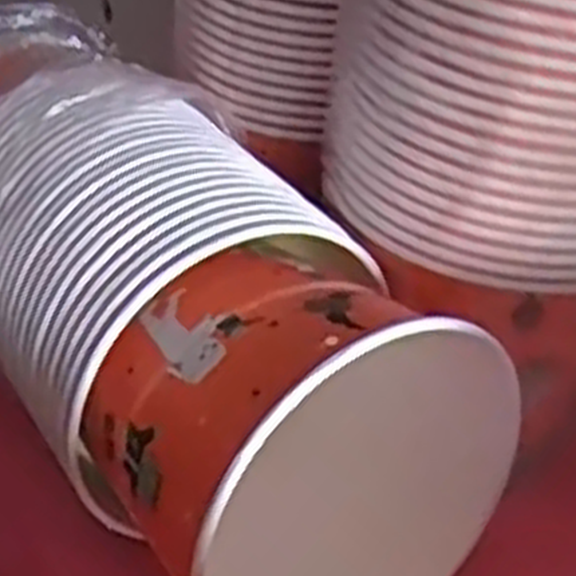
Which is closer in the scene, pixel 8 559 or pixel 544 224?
pixel 544 224

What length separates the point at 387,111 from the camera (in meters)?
0.479

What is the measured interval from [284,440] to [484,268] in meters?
0.119

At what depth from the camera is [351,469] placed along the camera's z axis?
0.491m

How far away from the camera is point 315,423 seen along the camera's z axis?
1.613ft

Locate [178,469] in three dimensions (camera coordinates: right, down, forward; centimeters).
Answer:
(-4.0, 6.7, 39.7)

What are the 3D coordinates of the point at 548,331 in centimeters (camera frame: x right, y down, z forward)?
(12.9, 2.2, 54.9)

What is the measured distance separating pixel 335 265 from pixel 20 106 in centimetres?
19.0

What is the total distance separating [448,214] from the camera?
1.562 ft

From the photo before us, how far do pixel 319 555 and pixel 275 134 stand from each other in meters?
0.231

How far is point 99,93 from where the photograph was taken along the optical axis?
0.518 metres

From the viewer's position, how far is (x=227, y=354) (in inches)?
15.98

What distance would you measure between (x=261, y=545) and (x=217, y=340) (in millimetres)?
128

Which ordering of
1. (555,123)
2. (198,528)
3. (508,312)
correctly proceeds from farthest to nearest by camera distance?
1. (508,312)
2. (555,123)
3. (198,528)

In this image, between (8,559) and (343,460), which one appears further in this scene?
(8,559)

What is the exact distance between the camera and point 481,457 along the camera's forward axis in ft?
1.582

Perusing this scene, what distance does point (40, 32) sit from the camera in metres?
0.639

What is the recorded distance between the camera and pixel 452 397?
0.484 metres

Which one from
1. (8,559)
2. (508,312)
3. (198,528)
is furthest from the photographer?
(8,559)

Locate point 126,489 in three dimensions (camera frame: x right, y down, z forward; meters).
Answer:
(-0.065, 0.081, 0.431)

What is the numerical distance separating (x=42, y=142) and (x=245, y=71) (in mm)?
137

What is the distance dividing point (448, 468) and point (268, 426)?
144mm
